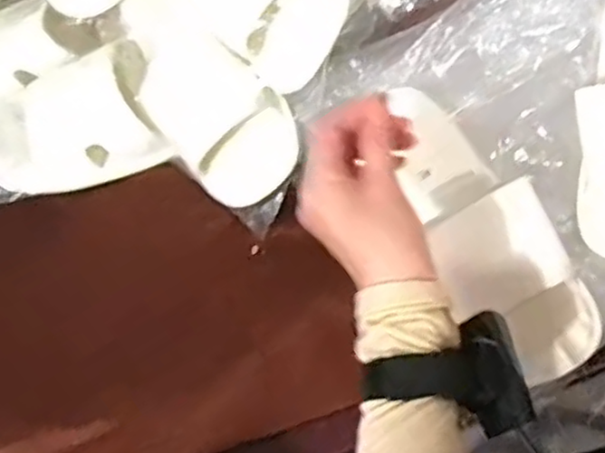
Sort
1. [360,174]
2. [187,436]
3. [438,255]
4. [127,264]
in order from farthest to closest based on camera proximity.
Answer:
[127,264] > [187,436] > [438,255] > [360,174]

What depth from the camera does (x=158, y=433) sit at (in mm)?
554

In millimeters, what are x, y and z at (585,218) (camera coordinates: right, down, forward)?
(225, -6, 515)

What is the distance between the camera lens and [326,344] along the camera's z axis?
549 millimetres

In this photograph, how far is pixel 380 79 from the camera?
1.969 ft

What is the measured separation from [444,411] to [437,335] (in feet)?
0.130

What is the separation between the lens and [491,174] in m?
0.545

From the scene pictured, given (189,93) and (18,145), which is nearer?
(189,93)

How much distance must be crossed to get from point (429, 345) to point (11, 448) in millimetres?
349

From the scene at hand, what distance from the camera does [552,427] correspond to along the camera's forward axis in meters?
1.170

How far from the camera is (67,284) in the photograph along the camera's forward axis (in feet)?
2.018

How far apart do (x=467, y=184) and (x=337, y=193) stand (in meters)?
0.185

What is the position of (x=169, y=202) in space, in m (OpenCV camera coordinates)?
(-0.105, -0.022, 0.620)

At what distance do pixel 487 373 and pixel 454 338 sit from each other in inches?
1.10

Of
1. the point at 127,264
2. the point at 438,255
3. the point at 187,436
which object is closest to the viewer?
the point at 438,255

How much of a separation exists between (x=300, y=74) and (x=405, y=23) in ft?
0.517

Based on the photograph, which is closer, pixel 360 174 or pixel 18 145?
pixel 360 174

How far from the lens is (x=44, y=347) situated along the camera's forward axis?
1.954ft

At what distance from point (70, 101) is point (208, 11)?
0.510 feet

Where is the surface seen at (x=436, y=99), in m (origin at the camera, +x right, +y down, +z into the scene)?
(0.118, -0.111, 0.584)

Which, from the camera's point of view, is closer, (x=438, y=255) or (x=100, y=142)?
(x=438, y=255)

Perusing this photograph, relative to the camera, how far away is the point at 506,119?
0.559 meters

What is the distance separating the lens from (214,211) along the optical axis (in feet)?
1.987
